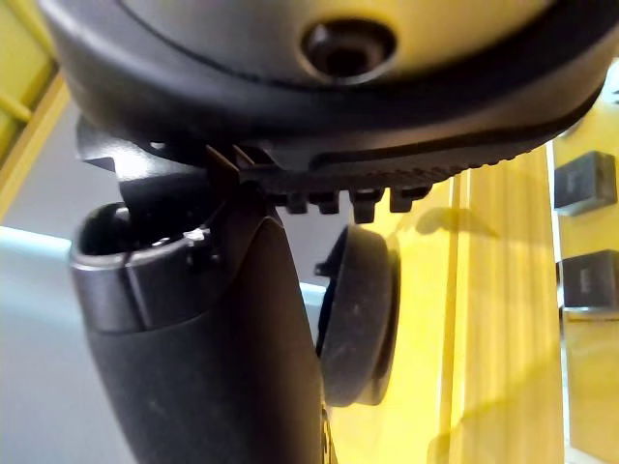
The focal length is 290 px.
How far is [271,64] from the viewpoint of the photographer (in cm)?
4.5

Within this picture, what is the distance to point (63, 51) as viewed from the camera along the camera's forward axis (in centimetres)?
4.6

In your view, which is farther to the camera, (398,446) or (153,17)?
(398,446)

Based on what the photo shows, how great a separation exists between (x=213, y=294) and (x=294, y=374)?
0.034 metres

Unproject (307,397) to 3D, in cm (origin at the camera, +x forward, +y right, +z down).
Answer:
(7.7, -0.2, 4.2)

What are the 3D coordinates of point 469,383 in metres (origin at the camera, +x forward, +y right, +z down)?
(0.107, 0.057, 0.054)

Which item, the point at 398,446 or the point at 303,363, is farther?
the point at 398,446

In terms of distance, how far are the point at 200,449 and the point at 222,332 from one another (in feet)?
0.081

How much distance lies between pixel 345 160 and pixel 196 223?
35 millimetres

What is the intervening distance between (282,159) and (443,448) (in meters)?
0.119

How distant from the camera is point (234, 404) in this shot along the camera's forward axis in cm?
5.7

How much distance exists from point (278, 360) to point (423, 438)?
9.4 centimetres

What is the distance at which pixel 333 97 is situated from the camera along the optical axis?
50 mm

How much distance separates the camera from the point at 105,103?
0.170ft

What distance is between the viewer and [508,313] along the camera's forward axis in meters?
0.115

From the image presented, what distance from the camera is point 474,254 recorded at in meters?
0.114

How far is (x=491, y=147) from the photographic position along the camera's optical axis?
0.060 metres

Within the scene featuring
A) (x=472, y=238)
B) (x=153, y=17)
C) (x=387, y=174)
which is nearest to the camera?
(x=153, y=17)

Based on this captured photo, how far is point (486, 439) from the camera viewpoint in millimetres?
106

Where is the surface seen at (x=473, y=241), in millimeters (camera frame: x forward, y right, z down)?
(115, 62, 2)

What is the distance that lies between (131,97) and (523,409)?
0.157m

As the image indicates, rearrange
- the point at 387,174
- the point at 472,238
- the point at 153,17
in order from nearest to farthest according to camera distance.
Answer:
the point at 153,17 < the point at 387,174 < the point at 472,238

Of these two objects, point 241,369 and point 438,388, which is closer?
point 241,369
